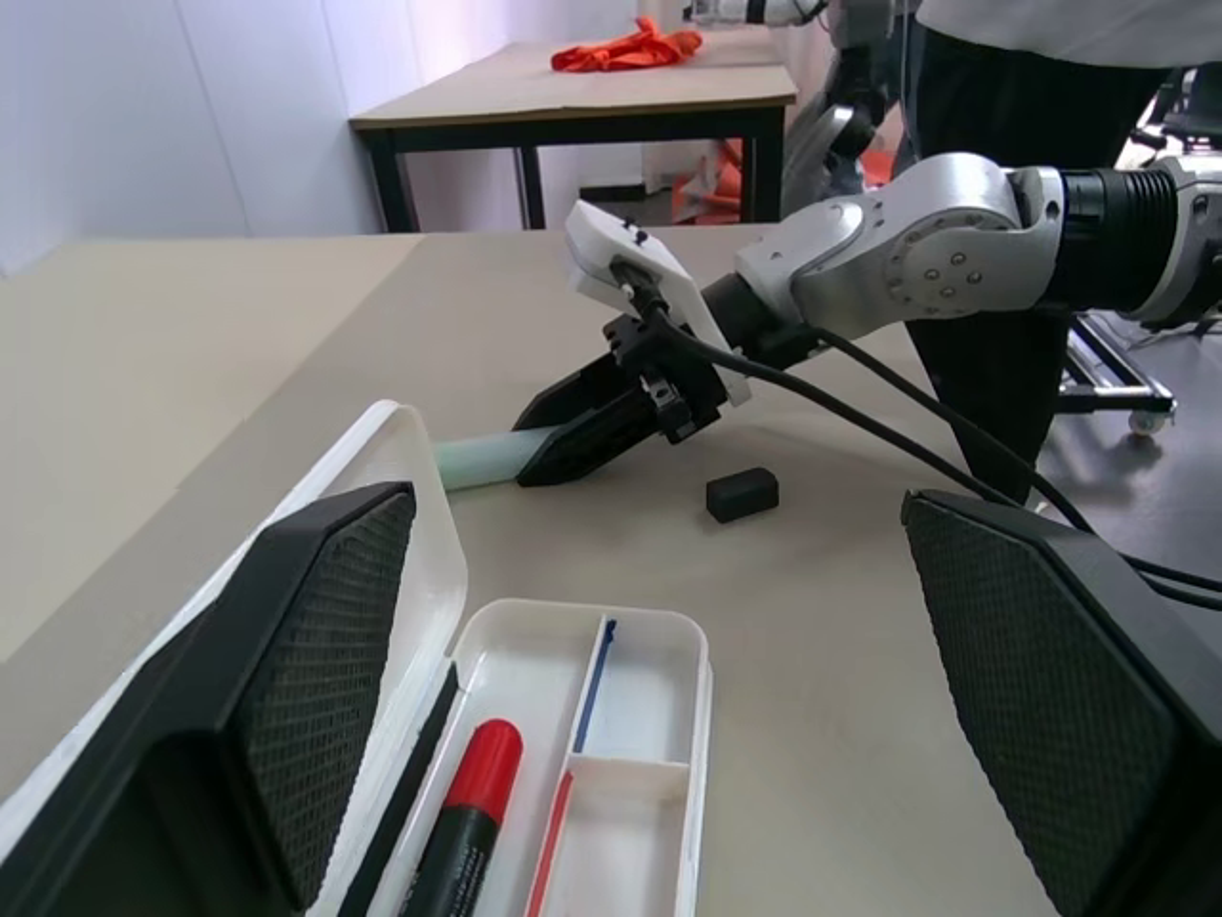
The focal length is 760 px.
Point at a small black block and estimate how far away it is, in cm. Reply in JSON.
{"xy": [739, 495], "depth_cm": 32.2}
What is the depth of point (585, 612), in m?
0.272
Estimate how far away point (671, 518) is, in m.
0.338
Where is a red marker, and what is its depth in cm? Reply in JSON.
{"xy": [455, 858], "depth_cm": 19.9}
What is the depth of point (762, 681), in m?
0.256
